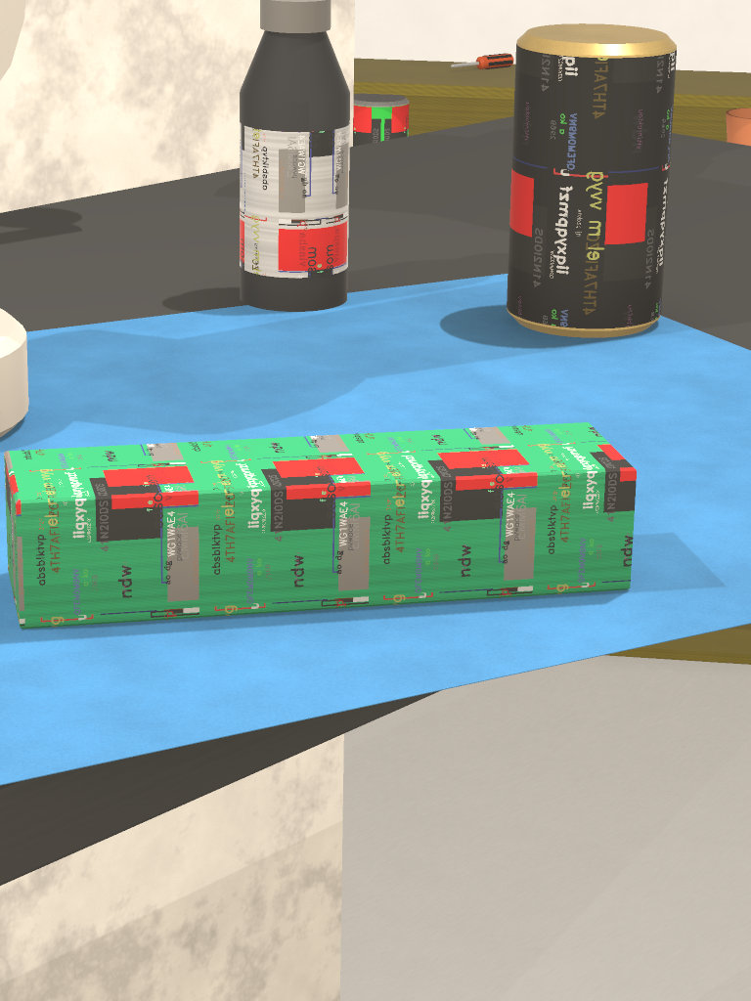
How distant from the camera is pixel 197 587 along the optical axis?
2.261 feet

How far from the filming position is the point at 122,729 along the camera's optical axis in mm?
619

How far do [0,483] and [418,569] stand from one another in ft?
0.572

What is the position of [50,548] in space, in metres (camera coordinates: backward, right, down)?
(-0.676, -0.092, 0.014)

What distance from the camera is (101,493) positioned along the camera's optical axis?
2.220 feet

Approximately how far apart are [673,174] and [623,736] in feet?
4.781

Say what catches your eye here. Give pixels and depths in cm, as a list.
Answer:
- bottle (294, 163): 100.5 cm
- box (315, 523): 69.1 cm

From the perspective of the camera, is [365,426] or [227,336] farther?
[227,336]

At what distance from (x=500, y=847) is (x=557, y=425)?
174.4 centimetres

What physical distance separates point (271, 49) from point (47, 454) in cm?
34.4

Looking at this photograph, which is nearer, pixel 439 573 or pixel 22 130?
pixel 439 573

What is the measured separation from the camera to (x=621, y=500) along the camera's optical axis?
0.710m

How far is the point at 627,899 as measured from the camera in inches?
92.35

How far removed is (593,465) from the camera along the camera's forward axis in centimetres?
70.8

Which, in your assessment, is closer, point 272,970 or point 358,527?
point 358,527

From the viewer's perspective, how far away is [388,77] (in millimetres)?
2769

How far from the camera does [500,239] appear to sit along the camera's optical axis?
116.5cm

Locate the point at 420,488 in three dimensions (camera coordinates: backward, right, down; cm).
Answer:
(-69.4, 1.3, -0.4)
